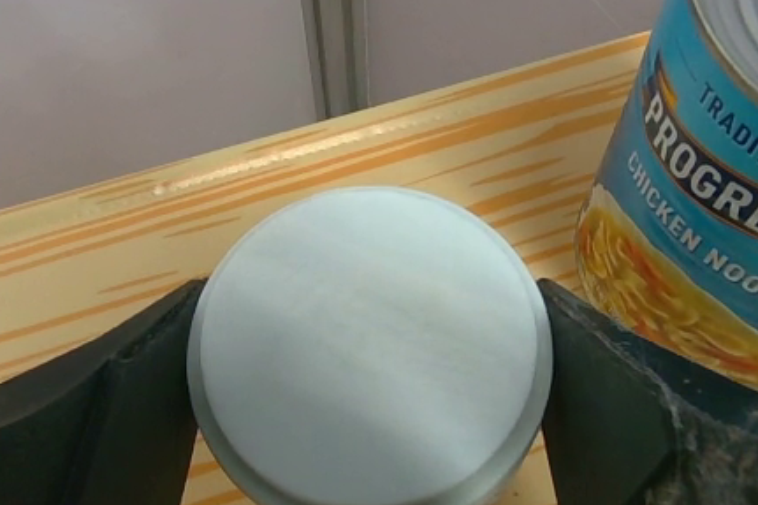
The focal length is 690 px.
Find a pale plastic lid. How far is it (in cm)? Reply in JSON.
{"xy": [370, 354], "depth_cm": 12.1}
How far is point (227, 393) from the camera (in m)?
0.118
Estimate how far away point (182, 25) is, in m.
0.382
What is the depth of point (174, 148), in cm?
45.8
